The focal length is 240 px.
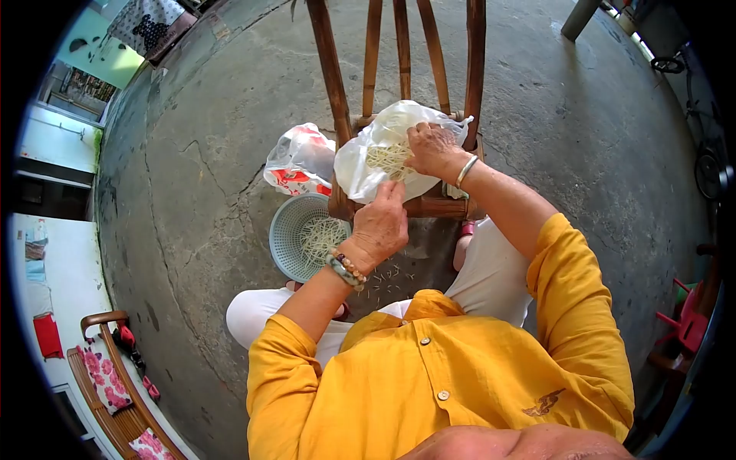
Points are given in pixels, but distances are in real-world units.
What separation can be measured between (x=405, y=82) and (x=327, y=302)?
1.510 feet

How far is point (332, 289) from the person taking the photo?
30.7 centimetres

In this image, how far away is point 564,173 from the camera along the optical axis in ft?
2.266

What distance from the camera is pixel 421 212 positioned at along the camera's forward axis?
1.689ft

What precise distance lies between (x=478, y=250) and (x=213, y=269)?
1.029 metres

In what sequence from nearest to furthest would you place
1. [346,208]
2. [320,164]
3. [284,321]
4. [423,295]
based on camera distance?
1. [284,321]
2. [423,295]
3. [346,208]
4. [320,164]

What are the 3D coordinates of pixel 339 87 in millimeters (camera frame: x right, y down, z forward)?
(-72, -272, 404)

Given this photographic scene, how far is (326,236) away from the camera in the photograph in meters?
0.789

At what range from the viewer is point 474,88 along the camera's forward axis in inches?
14.87

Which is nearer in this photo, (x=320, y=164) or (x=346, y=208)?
(x=346, y=208)

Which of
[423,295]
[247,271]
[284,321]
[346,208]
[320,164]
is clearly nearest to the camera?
[284,321]

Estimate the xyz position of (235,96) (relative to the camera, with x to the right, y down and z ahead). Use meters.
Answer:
(-0.719, -0.660, 0.920)

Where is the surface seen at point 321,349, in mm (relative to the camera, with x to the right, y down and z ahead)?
(-117, 267, 446)

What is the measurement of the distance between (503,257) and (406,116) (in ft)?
1.025

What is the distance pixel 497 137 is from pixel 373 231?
2.242 feet

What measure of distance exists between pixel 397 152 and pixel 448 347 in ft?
1.214

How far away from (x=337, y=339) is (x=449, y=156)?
1.352 ft

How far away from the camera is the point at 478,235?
1.318ft

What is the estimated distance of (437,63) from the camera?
0.396 m

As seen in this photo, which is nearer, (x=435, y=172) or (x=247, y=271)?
(x=435, y=172)

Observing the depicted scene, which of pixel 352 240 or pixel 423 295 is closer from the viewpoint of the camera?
pixel 352 240

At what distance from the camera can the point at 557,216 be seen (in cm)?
23.0

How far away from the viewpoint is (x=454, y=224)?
2.485 ft
